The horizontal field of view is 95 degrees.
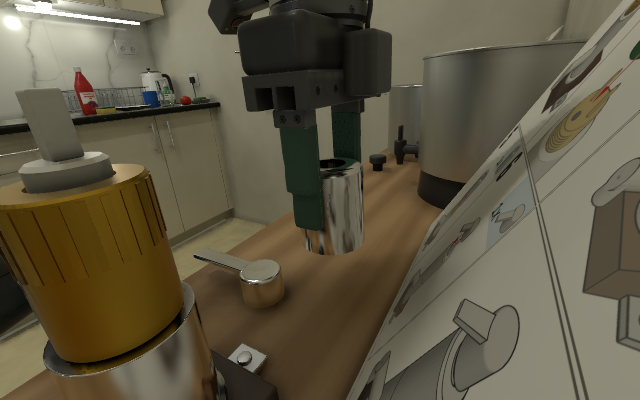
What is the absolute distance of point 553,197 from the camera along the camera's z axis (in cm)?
9.8

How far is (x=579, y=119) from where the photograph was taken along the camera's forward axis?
0.13 m

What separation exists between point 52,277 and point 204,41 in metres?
2.15

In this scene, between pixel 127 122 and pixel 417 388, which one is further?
pixel 127 122

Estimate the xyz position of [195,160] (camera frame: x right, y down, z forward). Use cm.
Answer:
(-82.1, -26.0, 192.9)

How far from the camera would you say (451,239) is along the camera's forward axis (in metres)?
0.20

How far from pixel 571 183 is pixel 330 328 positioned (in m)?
0.18

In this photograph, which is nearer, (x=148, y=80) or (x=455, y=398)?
(x=455, y=398)

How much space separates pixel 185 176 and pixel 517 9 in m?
1.86

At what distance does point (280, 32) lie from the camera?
5.82 inches

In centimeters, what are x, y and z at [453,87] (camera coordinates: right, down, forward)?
(15.6, -13.2, 34.2)

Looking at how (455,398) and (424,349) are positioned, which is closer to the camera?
(455,398)

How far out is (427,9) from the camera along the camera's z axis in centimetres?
120.5

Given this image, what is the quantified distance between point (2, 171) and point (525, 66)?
1.72m

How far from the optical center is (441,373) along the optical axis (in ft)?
0.28

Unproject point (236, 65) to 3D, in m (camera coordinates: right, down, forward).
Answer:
(-0.513, -0.827, 1.799)

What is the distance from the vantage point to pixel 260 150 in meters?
1.94

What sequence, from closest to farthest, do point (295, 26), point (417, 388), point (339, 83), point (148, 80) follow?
point (417, 388), point (295, 26), point (339, 83), point (148, 80)

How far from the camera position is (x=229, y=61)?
71.46 inches

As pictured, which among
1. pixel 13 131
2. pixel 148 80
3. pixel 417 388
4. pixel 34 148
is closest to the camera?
pixel 417 388

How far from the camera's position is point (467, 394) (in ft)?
0.23

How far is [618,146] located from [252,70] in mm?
159

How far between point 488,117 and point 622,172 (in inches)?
11.48
